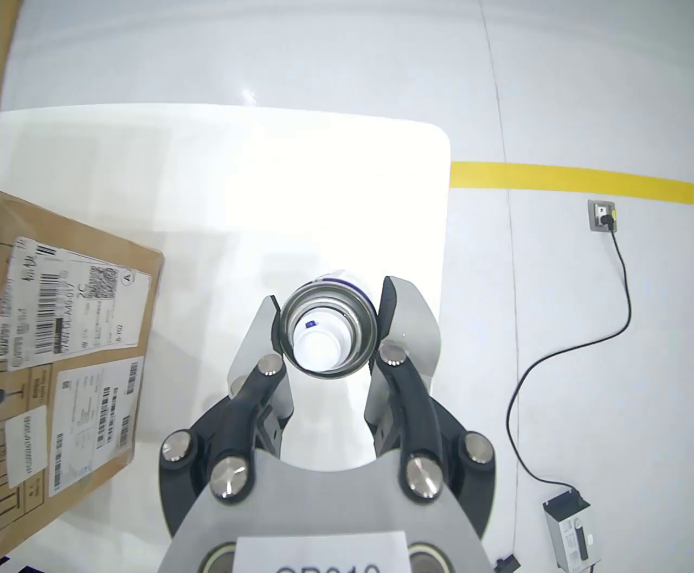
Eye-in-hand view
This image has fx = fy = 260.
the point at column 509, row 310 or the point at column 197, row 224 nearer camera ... The point at column 197, row 224.
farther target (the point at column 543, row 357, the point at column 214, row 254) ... The point at column 543, row 357.
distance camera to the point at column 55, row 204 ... 0.288 m.
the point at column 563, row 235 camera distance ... 0.836 m.
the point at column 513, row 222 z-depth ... 0.835 m.
